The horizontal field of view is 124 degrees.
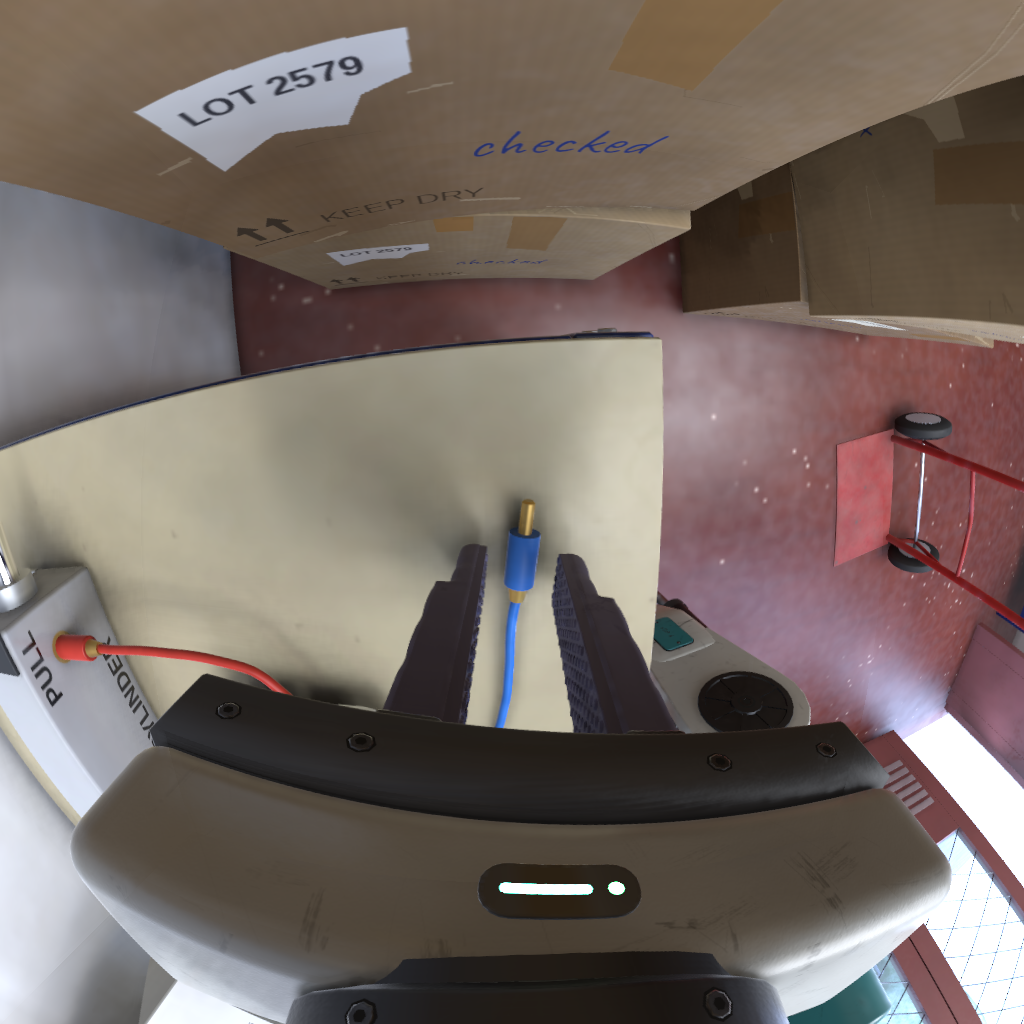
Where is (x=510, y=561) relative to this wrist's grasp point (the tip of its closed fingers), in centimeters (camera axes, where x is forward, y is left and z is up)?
(0.1, 0.4, 0.6)

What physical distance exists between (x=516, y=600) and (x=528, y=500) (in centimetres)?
4.8

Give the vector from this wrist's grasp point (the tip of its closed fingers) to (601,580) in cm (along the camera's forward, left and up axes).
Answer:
(2.1, -4.0, -0.6)

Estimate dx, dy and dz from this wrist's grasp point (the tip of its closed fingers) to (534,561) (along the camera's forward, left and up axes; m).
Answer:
(0.002, -0.006, 0.006)

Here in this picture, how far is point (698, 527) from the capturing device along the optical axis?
1.19m

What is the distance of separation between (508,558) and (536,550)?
1.3cm

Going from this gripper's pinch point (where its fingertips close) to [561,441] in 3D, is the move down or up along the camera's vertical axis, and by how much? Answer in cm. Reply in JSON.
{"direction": "up", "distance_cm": 5.8}

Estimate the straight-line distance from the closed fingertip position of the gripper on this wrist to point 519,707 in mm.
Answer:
94

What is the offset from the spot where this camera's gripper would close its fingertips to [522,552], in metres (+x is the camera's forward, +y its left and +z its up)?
(-0.003, -0.001, 0.010)

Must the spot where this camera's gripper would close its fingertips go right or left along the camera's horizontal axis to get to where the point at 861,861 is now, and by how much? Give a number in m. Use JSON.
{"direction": "right", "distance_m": 0.046}

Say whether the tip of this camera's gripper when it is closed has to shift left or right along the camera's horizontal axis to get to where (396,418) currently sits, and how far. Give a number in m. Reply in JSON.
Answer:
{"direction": "left", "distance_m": 0.053}

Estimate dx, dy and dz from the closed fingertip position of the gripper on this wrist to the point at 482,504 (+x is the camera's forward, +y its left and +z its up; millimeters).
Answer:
(3, 17, 31)

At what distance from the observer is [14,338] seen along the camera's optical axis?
0.31m

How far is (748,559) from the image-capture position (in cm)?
123.5

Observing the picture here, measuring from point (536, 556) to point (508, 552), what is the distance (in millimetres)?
13

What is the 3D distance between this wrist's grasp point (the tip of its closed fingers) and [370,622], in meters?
0.08

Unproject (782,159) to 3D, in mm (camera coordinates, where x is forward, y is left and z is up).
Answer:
(283, -236, 308)

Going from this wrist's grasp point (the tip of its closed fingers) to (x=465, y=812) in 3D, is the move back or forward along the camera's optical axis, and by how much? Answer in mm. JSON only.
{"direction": "back", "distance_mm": 151}

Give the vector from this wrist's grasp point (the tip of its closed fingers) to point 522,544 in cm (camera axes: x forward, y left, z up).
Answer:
(-0.4, -0.1, 1.4)

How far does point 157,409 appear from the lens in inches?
7.07
